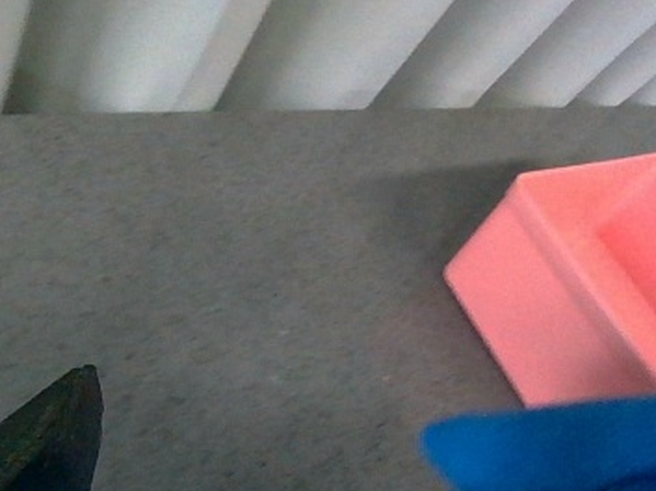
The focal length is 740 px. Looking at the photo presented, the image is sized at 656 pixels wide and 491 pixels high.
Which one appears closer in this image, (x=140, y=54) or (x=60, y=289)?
(x=60, y=289)

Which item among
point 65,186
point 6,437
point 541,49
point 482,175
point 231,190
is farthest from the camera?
point 541,49

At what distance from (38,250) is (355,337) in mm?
201

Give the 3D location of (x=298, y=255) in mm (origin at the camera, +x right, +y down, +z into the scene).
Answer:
(-20, 7, 502)

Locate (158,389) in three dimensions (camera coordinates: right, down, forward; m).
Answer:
(-0.088, 0.075, 0.387)

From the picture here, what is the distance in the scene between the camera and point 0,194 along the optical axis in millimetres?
412

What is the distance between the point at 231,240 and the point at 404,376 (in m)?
0.142

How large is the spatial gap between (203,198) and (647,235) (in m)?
0.413

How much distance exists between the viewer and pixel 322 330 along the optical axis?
18.52 inches

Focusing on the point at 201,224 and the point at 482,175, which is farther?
the point at 482,175

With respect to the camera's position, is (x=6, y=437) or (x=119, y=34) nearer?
(x=6, y=437)

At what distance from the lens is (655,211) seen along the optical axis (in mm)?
661

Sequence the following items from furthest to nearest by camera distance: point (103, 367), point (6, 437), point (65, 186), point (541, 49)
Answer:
point (541, 49), point (65, 186), point (103, 367), point (6, 437)

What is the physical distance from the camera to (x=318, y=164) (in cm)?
57.3

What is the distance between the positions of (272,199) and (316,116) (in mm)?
120

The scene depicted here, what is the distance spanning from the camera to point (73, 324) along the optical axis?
15.18 inches

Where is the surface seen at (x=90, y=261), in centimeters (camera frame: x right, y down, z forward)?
(-13.3, 0.9, 41.5)

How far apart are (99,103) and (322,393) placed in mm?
244

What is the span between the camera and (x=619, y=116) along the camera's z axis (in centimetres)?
95.0

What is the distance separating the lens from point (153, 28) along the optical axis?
17.66 inches

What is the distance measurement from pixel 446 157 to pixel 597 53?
0.217 m

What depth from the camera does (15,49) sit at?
1.400 ft

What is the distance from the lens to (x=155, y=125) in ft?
1.670
